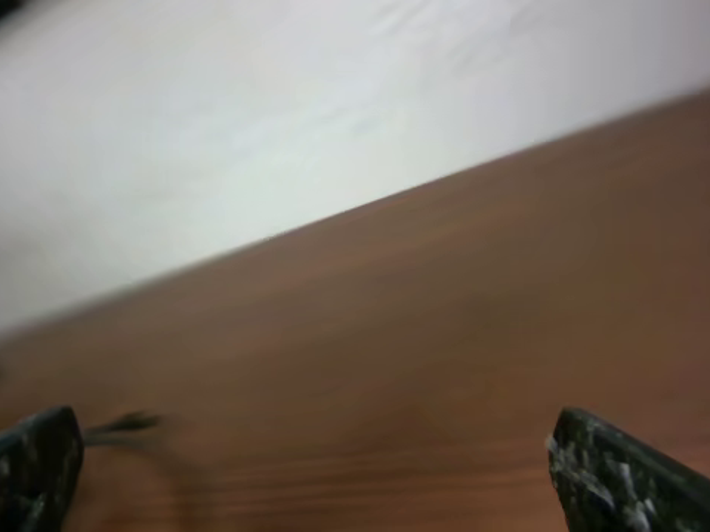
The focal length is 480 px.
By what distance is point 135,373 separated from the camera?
1.788ft

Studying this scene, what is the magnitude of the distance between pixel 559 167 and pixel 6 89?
0.678m

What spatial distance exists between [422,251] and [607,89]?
28.0 cm

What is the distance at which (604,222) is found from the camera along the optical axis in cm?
39.2

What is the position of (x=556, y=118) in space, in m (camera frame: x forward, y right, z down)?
(0.560, 0.227, -0.167)

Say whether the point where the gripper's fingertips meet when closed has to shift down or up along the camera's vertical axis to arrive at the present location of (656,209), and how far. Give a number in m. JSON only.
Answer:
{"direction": "up", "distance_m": 0.078}

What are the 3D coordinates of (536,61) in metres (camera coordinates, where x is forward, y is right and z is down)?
(0.528, 0.193, -0.220)

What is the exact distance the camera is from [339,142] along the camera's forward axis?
1.952 feet

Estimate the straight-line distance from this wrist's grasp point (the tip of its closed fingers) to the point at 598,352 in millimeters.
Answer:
255

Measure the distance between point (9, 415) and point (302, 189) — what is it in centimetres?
49.7

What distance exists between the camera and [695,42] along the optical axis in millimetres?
509

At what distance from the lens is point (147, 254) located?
71.3 cm

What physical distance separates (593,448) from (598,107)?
558mm

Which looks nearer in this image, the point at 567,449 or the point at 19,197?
the point at 567,449

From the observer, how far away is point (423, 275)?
1.459ft

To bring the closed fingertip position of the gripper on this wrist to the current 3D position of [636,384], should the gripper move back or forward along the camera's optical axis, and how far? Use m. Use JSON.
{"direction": "forward", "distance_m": 0.176}

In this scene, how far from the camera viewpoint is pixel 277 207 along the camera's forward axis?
652 millimetres

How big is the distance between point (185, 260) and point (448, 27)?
18.76 inches

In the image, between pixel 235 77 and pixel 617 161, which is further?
pixel 235 77

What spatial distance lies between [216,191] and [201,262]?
12.5 cm

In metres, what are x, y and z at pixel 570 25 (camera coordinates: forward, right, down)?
(0.507, 0.220, -0.247)

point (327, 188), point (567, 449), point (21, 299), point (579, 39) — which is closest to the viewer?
point (567, 449)

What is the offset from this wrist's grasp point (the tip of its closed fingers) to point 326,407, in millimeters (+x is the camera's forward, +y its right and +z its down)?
(266, -14, 72)

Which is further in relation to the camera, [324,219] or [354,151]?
[324,219]

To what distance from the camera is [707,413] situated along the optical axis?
0.802 feet

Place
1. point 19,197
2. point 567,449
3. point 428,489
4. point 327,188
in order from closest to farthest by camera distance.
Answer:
point 567,449
point 428,489
point 327,188
point 19,197

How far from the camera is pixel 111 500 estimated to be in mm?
382
